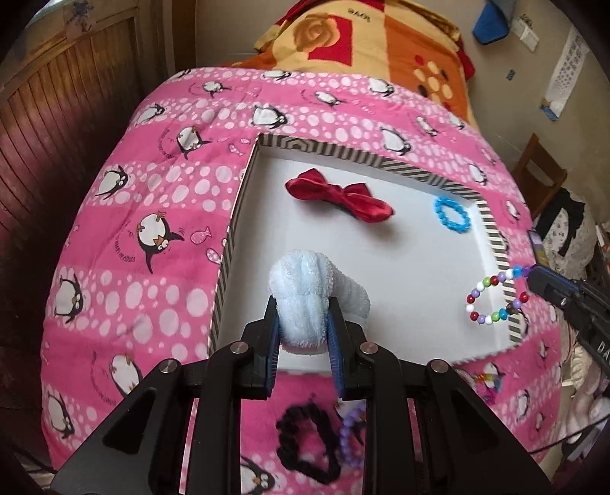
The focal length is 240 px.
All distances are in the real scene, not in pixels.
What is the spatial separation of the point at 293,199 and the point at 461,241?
229 mm

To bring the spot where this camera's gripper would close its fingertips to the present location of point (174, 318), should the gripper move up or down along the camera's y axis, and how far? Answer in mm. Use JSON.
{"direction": "down", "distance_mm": 21}

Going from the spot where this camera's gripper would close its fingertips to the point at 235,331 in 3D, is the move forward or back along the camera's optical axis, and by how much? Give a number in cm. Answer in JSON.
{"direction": "forward", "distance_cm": 4.0}

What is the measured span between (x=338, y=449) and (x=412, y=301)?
0.156m

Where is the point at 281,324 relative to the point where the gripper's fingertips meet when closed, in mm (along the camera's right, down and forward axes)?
(-9, 0, -27)

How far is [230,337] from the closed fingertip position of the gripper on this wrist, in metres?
0.073

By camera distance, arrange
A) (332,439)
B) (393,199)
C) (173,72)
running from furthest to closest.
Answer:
(173,72), (393,199), (332,439)

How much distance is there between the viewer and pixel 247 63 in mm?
402

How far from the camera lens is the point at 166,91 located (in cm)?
28.4

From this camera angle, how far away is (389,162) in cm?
25.5

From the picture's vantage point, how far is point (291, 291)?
4.21 inches

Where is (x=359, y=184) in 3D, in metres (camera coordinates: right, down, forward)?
(0.066, -0.075, 0.255)

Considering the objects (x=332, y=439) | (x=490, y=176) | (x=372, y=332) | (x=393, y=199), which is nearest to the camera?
(x=332, y=439)

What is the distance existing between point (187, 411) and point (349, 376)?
0.193 feet

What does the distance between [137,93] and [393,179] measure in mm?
587

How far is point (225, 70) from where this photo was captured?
1.067ft

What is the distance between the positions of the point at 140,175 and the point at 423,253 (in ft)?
1.107

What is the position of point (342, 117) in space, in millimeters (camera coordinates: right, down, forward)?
(61, -200, 311)

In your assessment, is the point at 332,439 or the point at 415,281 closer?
the point at 332,439

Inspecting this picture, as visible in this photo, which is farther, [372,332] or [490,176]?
[490,176]

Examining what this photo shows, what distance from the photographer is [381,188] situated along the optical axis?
27.3 centimetres

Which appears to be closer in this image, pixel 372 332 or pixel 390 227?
pixel 372 332

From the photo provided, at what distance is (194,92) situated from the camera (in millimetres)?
290

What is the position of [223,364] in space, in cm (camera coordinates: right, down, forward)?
(-2.6, 3.9, 7.0)

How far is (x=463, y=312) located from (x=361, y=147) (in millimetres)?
255

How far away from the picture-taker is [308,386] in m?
0.162

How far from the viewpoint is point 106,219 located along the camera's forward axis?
0.601 ft
